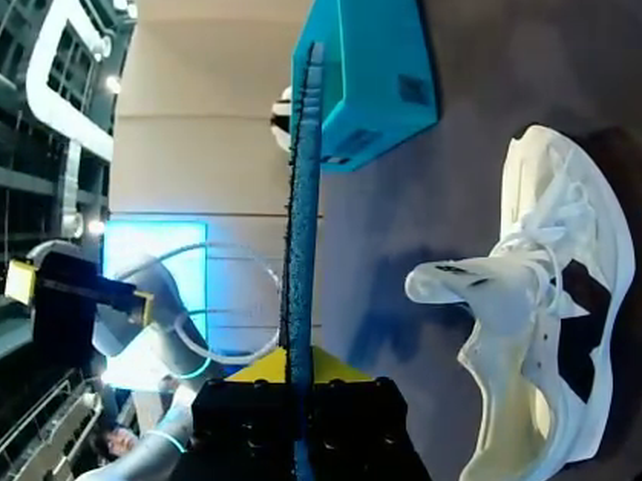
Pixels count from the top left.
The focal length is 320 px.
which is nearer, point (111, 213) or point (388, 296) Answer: point (388, 296)
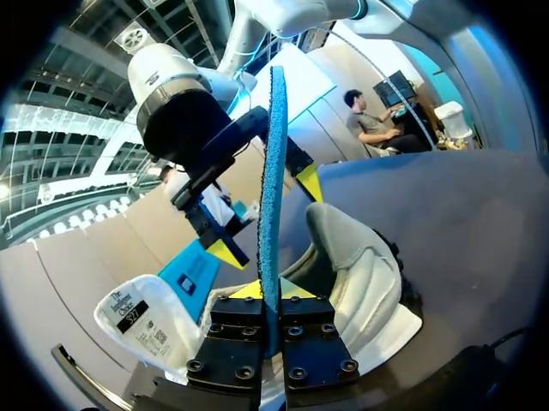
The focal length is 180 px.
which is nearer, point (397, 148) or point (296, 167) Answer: point (296, 167)
